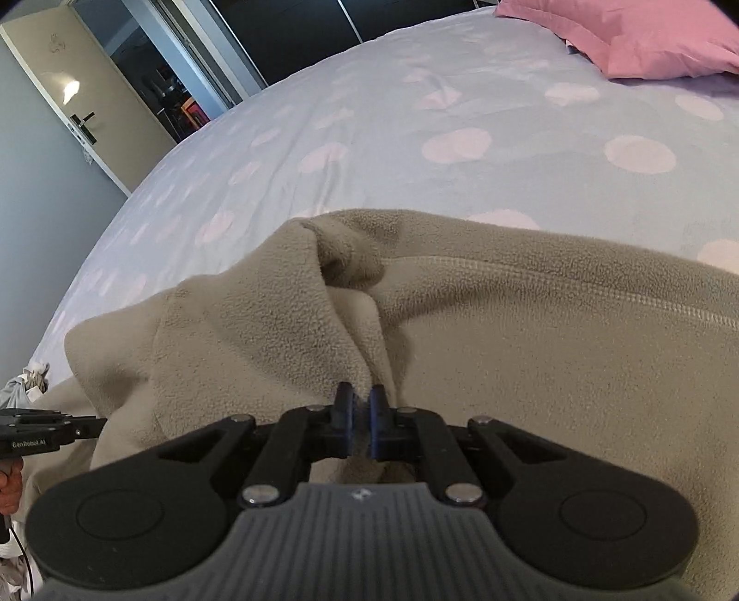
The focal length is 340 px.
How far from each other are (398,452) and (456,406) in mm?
59

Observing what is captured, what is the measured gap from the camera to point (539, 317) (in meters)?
0.141

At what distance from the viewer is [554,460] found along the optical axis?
0.066 m

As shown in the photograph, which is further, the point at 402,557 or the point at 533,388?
the point at 533,388

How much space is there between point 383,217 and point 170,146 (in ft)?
8.881

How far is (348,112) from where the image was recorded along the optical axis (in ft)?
1.576

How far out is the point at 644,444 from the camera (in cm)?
10.0

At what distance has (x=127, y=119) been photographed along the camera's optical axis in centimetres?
165.0

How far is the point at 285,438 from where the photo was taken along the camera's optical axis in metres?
0.078

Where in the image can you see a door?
(87, 110)

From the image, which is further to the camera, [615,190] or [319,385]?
[615,190]

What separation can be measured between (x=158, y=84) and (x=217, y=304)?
4.489m

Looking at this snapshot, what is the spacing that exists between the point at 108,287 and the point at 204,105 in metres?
3.296

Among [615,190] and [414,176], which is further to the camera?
[414,176]

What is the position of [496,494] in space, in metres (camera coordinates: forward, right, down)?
(0.064, 0.029, 0.040)

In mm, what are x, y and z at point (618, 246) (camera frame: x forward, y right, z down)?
(127, 117, -30)

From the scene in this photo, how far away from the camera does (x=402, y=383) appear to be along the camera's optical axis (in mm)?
157

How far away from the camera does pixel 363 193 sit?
1.019 feet
